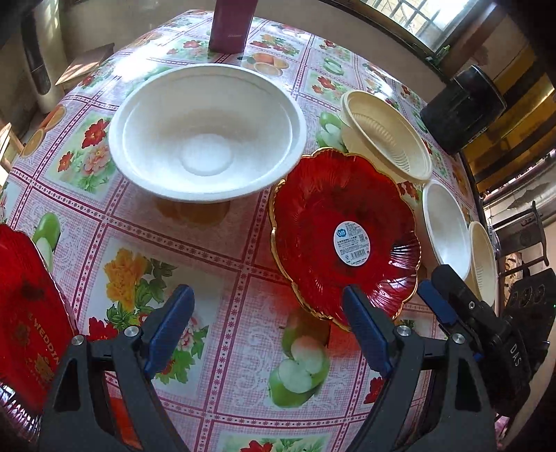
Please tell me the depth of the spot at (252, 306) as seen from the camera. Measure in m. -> 0.151m
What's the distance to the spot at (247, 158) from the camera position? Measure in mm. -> 192mm
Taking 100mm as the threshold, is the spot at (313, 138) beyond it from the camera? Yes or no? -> yes
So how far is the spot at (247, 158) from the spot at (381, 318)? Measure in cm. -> 16.9cm
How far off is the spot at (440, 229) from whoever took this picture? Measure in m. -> 0.234m
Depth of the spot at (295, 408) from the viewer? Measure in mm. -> 125mm
